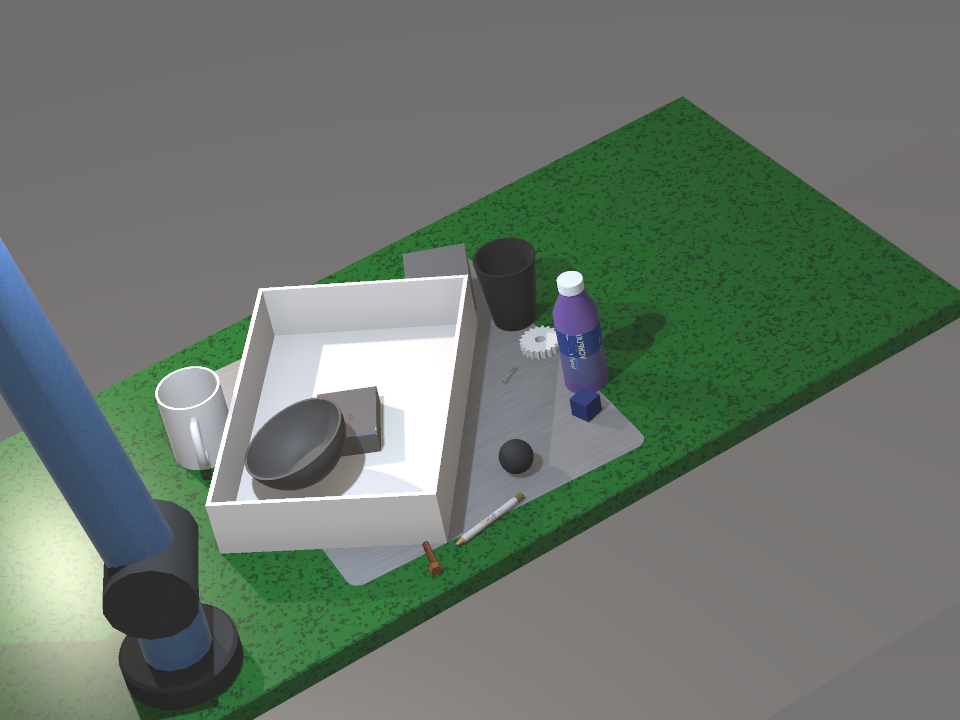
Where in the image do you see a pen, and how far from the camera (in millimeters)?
(490, 519), 2743 millimeters

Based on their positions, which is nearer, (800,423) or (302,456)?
(302,456)

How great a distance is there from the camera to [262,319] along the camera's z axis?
3.004m

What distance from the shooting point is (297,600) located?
8.871 feet

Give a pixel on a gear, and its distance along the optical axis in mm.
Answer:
[539,342], 2956 mm

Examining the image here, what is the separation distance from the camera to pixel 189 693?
8.494ft

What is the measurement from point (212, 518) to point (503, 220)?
644mm

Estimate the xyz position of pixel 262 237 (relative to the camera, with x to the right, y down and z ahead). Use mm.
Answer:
(-393, -221, 4461)

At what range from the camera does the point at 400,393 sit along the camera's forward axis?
2937 mm

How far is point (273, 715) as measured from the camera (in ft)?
11.720

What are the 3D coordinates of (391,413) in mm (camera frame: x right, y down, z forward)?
(-104, 63, 2912)

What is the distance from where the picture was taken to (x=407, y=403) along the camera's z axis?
2921 millimetres

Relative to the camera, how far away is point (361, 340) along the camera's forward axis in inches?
119.05

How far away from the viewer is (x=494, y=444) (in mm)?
2847

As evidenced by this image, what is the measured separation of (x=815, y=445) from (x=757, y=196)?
2.611 ft

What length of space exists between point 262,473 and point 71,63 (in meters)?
2.387

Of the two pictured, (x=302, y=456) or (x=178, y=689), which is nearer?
(x=178, y=689)

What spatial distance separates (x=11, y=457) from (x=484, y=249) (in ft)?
2.037

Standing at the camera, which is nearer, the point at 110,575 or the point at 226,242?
the point at 110,575
